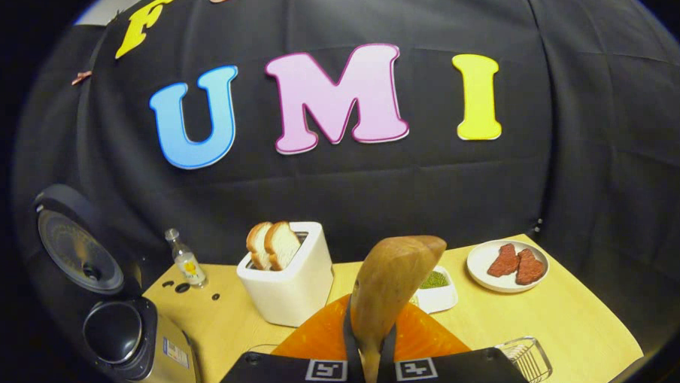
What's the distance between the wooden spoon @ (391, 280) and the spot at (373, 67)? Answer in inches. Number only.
24.8

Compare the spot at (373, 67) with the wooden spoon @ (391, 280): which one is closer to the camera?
wooden spoon @ (391, 280)

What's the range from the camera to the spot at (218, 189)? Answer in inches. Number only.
25.1

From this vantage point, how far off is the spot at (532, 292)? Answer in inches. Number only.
13.4

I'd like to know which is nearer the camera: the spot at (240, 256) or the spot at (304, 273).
spot at (304, 273)

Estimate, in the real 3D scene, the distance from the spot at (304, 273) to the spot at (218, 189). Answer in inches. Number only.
16.5

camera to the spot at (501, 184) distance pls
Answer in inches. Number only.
26.4

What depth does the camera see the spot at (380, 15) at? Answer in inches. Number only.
20.0

